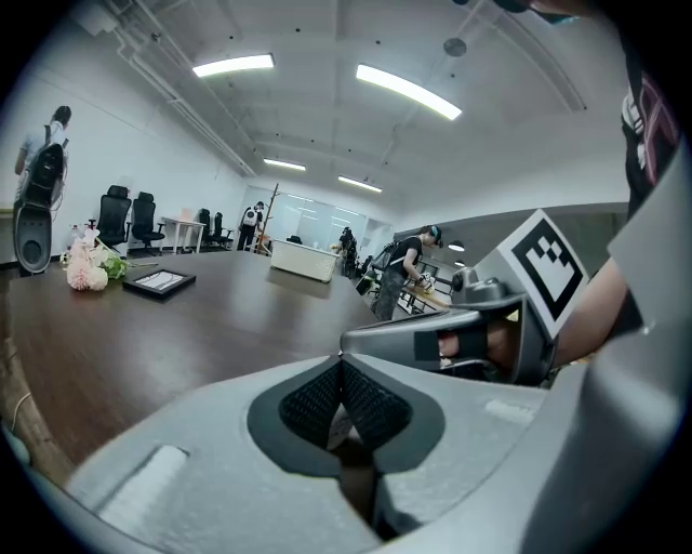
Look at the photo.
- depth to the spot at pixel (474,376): 0.09 metres.
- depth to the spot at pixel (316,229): 4.98 metres.
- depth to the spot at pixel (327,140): 3.48 metres.
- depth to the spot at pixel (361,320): 0.44 metres.
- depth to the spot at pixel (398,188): 4.94 metres.
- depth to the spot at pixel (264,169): 4.59 metres.
